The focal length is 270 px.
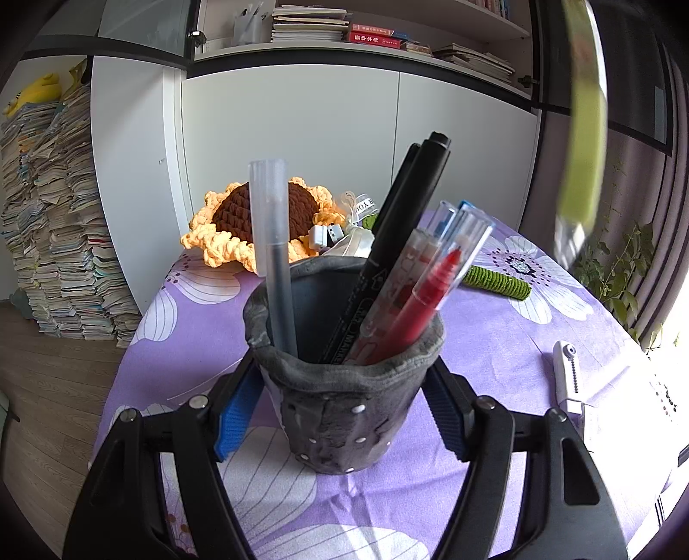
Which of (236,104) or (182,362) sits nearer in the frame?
(182,362)

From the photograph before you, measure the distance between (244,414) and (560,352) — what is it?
0.799 ft

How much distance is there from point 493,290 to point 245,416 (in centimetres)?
27.7

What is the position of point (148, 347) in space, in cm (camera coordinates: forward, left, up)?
(18.0, 17.4, -5.8)

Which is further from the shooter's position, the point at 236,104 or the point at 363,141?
the point at 363,141

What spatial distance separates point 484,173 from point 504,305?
600mm

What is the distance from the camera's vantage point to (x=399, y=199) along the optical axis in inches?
3.10

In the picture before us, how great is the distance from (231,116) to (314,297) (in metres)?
0.581

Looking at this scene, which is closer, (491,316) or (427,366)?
(427,366)

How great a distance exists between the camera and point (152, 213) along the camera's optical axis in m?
0.491

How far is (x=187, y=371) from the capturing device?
0.550ft

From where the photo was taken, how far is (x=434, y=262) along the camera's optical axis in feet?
0.234

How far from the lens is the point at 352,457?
100 mm

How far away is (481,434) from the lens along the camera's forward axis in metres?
0.060

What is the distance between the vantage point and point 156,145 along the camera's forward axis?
0.410m

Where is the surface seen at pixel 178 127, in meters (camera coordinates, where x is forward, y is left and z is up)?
(0.446, 0.389, 0.359)

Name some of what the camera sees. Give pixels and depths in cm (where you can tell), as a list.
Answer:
- black marker [400,233]: 8.1 cm
- frosted grey pen [273,259]: 8.3 cm
- purple flowered tablecloth [538,345]: 20.2 cm
- grey felt pen cup [344,379]: 6.9 cm
- red pen [424,297]: 7.5 cm
- white correction tape [566,377]

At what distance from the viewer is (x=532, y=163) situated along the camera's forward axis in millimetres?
673
